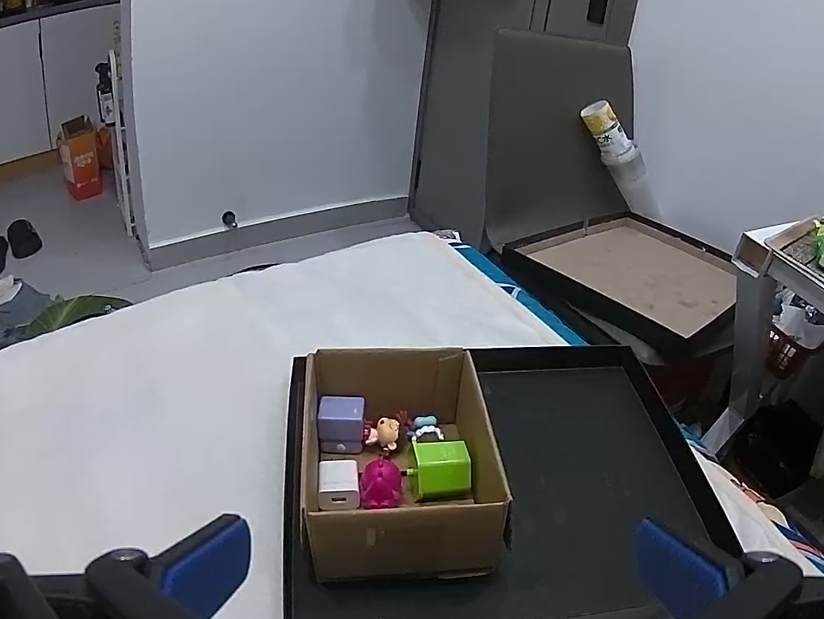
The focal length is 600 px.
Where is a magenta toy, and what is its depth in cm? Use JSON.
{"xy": [378, 481], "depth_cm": 51.1}
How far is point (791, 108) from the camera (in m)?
0.87
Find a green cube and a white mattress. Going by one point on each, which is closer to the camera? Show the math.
Green cube: pixel (441, 471), depth ≈ 52.1 cm
White mattress: pixel (139, 423), depth ≈ 59.1 cm
Comparison: 52.1 < 59.1
Answer: green cube
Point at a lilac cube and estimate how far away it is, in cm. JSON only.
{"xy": [339, 412], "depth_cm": 56.4}
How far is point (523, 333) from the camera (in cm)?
77.9
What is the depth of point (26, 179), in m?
2.06
